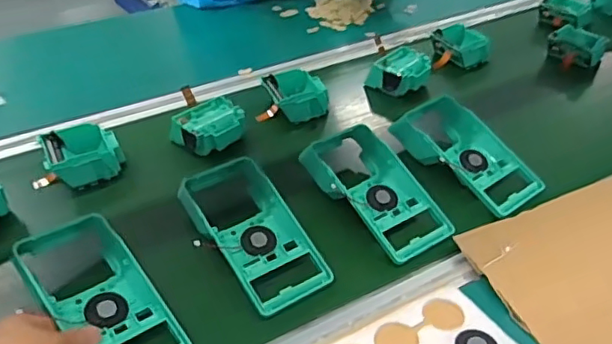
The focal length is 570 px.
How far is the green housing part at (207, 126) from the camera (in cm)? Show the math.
Opposite edges: (171, 140), (244, 111)
True size ≈ 9.7 cm
Size in the image = sqrt((244 - 171)^2 + (140 - 111)^2) = 79 px
Depth = focal length * true size / size in the image = 570 * 9.7 / 79 = 70.0 cm
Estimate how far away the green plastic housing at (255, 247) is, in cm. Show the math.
Opposite edges: (208, 169), (298, 303)
True size ≈ 16.1 cm
Size in the image = sqrt((298 - 208)^2 + (303 - 169)^2) = 161 px
Depth = focal length * true size / size in the image = 570 * 16.1 / 161 = 57.0 cm
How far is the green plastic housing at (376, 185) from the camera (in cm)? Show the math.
Opposite edges: (322, 138), (425, 252)
True size ≈ 16.6 cm
Size in the image = sqrt((425 - 322)^2 + (252 - 138)^2) = 154 px
Depth = focal length * true size / size in the image = 570 * 16.6 / 154 = 61.4 cm
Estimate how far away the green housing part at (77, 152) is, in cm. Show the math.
Opposite edges: (43, 165), (120, 147)
True size ≈ 9.3 cm
Size in the image = sqrt((120 - 43)^2 + (165 - 147)^2) = 79 px
Depth = focal length * true size / size in the image = 570 * 9.3 / 79 = 67.1 cm
